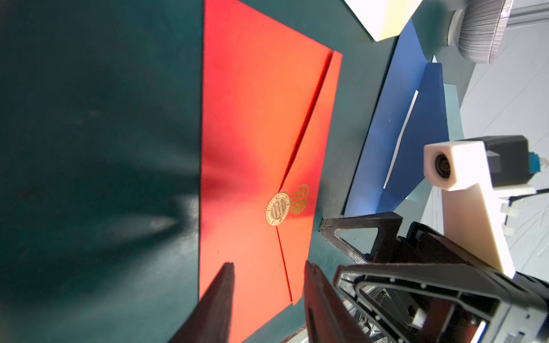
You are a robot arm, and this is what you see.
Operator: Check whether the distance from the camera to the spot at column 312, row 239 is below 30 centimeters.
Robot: Yes
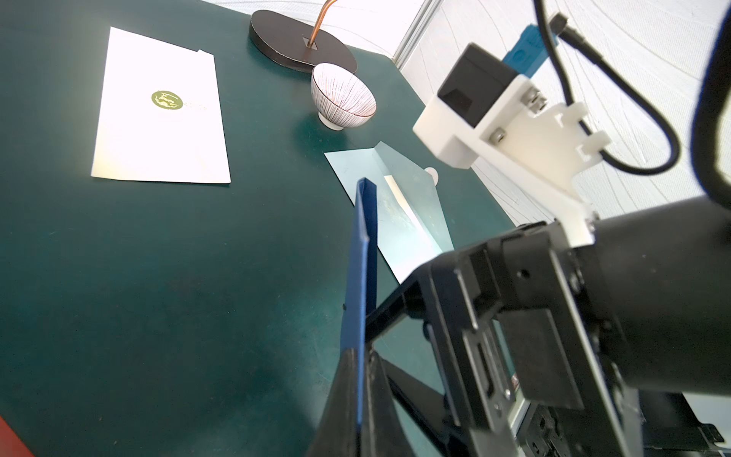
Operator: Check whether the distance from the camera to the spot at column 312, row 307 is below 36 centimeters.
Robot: Yes
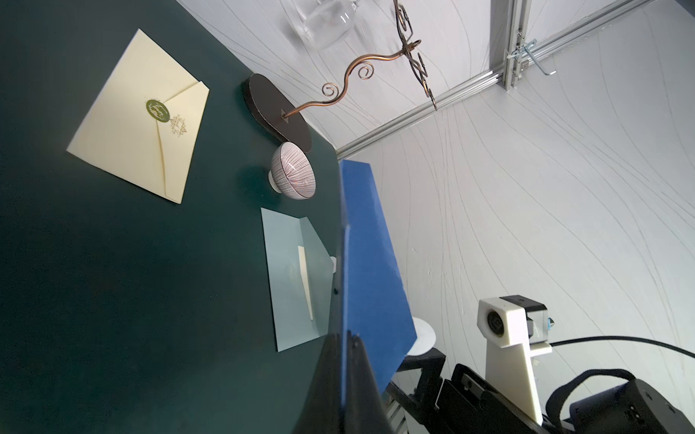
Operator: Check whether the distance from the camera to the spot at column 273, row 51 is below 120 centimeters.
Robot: Yes
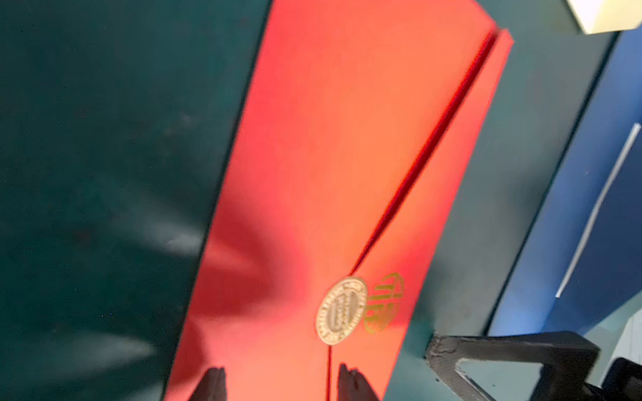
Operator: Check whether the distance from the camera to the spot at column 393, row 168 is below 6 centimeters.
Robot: No
